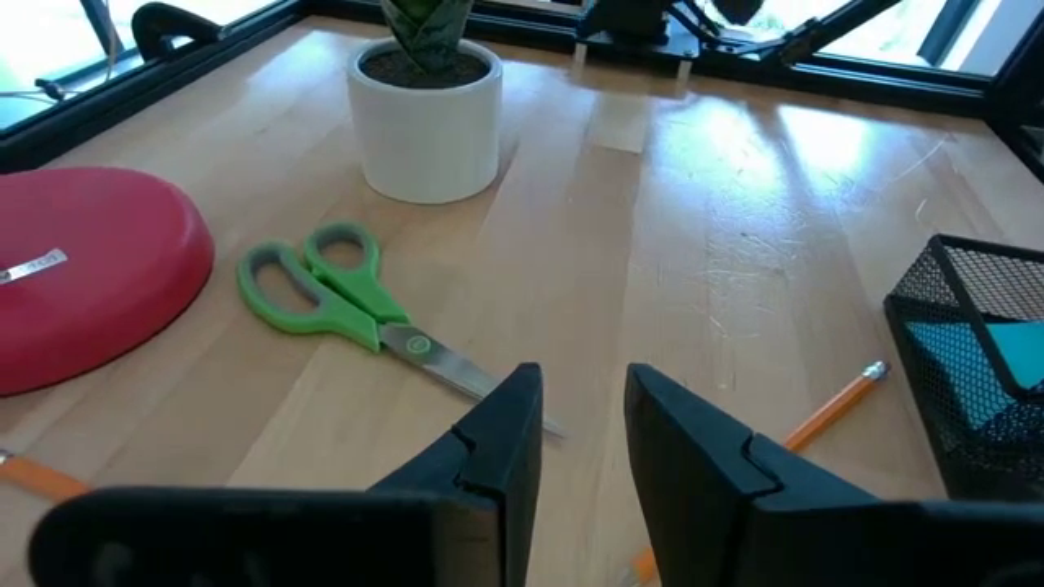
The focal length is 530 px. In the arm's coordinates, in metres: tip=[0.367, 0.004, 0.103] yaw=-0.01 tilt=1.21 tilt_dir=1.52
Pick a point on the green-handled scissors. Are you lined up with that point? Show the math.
Green-handled scissors: at (348, 304)
Going straight down, the gripper lands: below the image
Gap right in the image ≈ -0.090 m
Gap up in the image ≈ 0.127 m
Image right, in the arm's axes = (cos(yaw), sin(yaw)) = (cos(-0.01), sin(-0.01)) = (1.000, -0.010)
Image up, in the arm's axes = (-sin(yaw), cos(yaw)) = (0.010, 1.000)
Move = gap right × image right + gap up × image up = -0.090 × (1.000, -0.010) + 0.127 × (0.010, 1.000) = (-0.089, 0.128) m
New position = tip + move = (0.367, 0.004) + (-0.089, 0.128) = (0.278, 0.132) m
Length of the move = √((-0.089)² + 0.128²) = 0.156 m
Lined up (within 0.02 m)? 0.156 ≥ 0.02, so no
